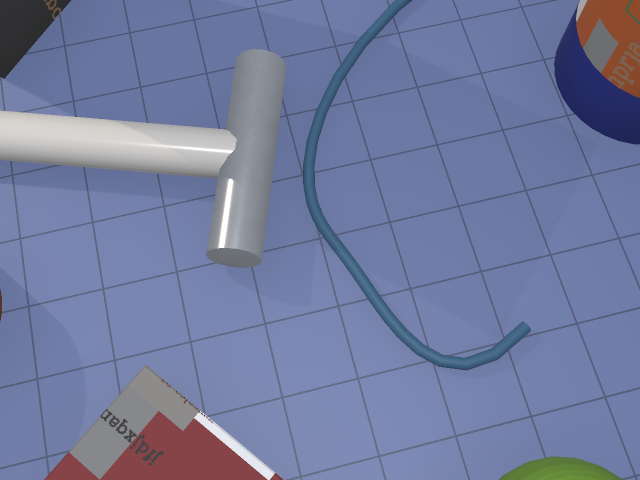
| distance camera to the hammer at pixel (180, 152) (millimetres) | 387 |
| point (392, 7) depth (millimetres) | 441 |
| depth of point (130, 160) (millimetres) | 390 |
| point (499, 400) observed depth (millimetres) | 367 |
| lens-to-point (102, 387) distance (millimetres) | 368 |
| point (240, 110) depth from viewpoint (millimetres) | 394 |
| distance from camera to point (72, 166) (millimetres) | 410 |
